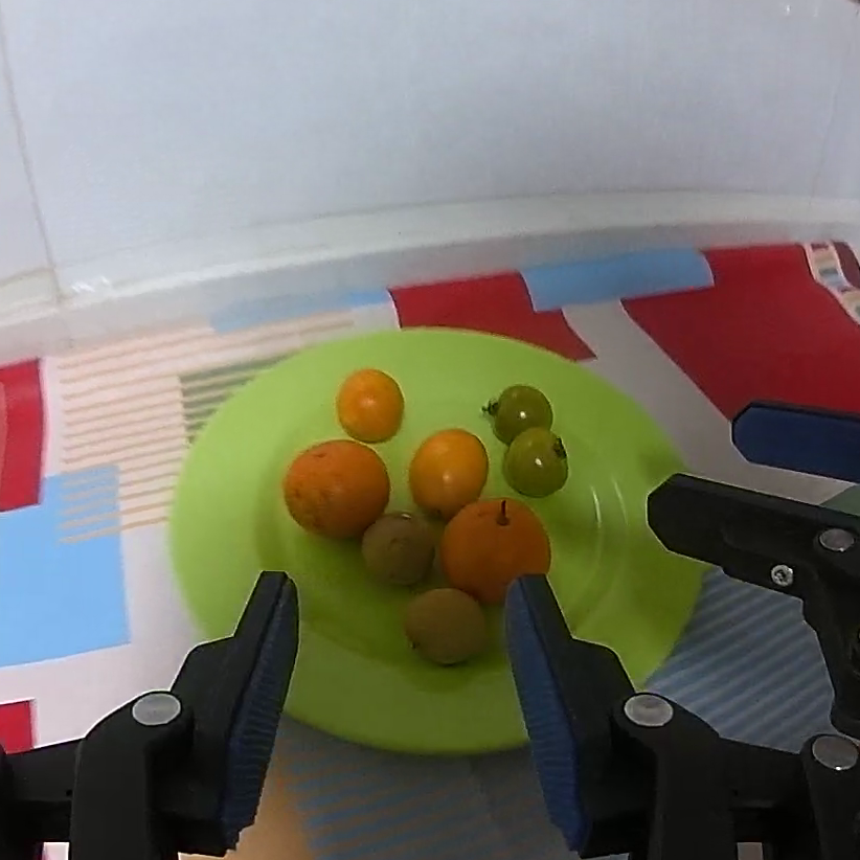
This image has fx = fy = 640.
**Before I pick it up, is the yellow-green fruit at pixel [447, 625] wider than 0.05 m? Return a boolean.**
False

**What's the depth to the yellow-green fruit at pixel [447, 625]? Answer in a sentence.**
The yellow-green fruit at pixel [447, 625] is at a depth of 0.207 m.

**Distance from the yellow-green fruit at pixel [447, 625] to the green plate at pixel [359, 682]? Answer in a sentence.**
The actual distance between the green plate at pixel [359, 682] and the yellow-green fruit at pixel [447, 625] is close to 0.035 m.

